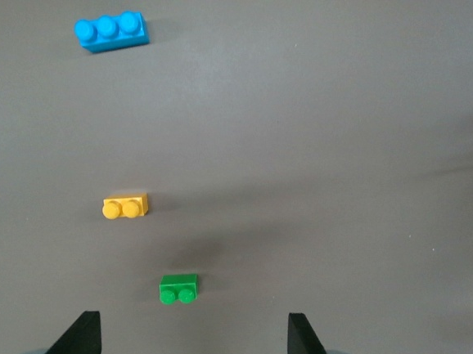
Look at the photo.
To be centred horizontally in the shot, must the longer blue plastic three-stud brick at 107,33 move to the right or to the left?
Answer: right
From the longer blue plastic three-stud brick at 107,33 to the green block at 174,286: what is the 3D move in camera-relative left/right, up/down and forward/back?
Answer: right: 8.2 cm, down: 38.0 cm, forward: 9.6 cm
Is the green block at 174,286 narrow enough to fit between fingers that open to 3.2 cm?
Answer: no
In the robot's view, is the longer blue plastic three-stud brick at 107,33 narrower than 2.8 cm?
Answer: no
